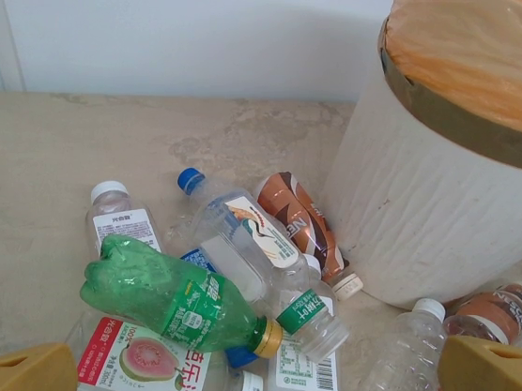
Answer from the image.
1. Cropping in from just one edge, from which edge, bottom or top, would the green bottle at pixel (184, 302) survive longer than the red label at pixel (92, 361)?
Bottom
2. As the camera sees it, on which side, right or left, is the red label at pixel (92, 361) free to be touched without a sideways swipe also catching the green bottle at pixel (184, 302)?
Left
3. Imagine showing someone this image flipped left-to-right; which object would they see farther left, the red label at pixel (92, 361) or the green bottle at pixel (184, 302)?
The green bottle
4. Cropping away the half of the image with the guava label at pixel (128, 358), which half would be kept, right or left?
Right
